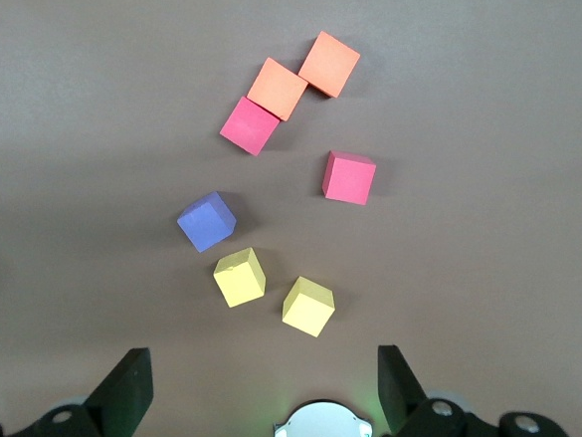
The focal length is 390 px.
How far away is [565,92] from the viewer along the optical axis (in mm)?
555

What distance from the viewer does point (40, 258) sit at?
2.123 feet

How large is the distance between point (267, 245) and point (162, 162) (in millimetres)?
211

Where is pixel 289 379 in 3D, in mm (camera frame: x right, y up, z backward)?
(-4, -303, -726)

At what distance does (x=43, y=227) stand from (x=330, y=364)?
55.2cm

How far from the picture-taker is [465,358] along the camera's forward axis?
706 millimetres

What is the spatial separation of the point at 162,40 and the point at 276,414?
688mm

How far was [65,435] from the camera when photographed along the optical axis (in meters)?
0.096

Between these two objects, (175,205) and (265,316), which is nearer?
(175,205)

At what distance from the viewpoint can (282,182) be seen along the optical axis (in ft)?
1.985

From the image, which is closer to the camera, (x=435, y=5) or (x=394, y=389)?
(x=394, y=389)

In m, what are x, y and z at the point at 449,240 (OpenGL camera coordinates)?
(0.260, -0.036, -0.632)

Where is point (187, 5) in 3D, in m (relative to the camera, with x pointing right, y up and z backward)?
(-0.143, 0.295, -0.524)

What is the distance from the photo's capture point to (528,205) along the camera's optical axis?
61.1 centimetres

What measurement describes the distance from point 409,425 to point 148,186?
0.578m

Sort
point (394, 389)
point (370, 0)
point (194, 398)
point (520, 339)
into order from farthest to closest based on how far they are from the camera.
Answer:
point (194, 398), point (520, 339), point (370, 0), point (394, 389)

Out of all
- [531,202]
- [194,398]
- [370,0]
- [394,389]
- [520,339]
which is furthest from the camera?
[194,398]

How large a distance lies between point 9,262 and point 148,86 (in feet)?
1.288

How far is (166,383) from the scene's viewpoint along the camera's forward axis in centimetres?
73.2

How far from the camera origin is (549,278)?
65.2 cm

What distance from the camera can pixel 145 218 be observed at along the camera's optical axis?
62.5 centimetres

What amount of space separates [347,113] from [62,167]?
1.477 feet
